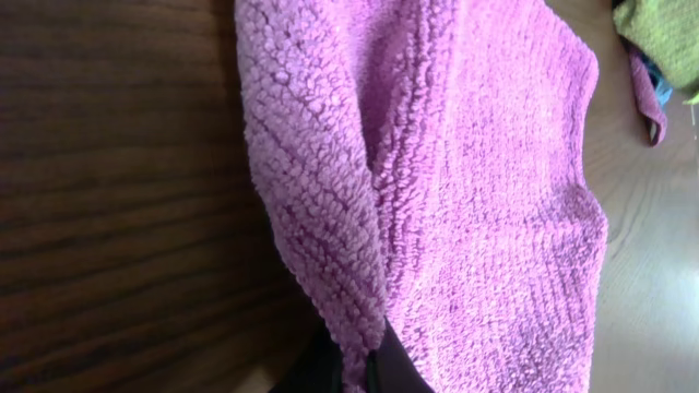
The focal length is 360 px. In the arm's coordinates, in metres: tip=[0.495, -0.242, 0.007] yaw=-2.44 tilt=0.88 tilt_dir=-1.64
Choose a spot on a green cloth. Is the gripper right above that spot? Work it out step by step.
Green cloth: pixel (656, 23)
Where the gripper would land: (320, 314)
Error right in the image ≈ 0.331 m
Error up in the image ≈ 0.217 m
Image right, in the arm's axes = (cos(yaw), sin(yaw)) = (cos(-2.44), sin(-2.44)) = (-0.764, -0.645)
Image up, in the arm's axes = (-sin(yaw), cos(yaw)) = (0.645, -0.764)
Move = error right × image right + error up × image up = 0.331 × (-0.764, -0.645) + 0.217 × (0.645, -0.764) = (-0.113, -0.379) m
Goal = tip + move = (0.495, -0.242) + (-0.113, -0.379) = (0.382, -0.621) m
Length of the move = √((-0.113)² + (-0.379)²) = 0.395 m
Lined up (within 0.02 m)? 0.395 ≥ 0.02, so no
